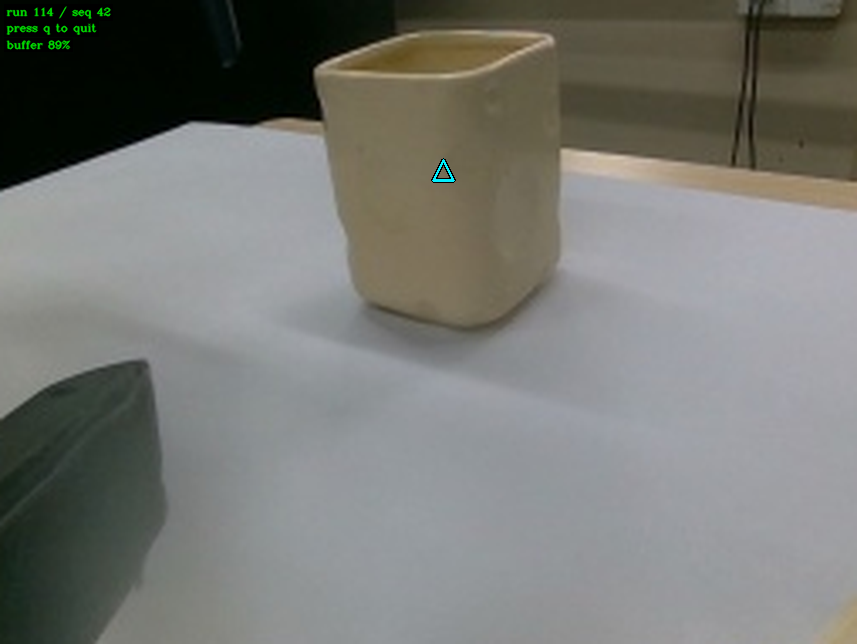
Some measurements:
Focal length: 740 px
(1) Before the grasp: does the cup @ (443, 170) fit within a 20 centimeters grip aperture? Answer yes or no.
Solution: Yes
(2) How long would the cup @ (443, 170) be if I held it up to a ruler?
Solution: About 13.6 centimeters
